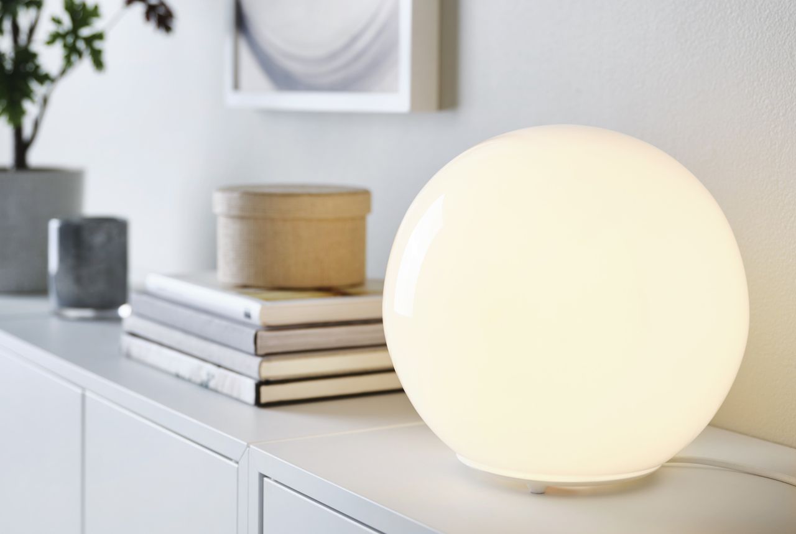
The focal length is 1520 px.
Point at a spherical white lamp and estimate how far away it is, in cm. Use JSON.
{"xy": [565, 307], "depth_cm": 102.5}
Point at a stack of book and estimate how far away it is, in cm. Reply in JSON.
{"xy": [260, 339], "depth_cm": 133.1}
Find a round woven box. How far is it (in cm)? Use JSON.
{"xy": [290, 235], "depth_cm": 141.4}
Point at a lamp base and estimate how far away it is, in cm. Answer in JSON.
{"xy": [556, 480], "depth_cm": 107.4}
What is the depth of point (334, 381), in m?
1.365
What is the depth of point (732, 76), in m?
1.256
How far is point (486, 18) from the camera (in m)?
1.488
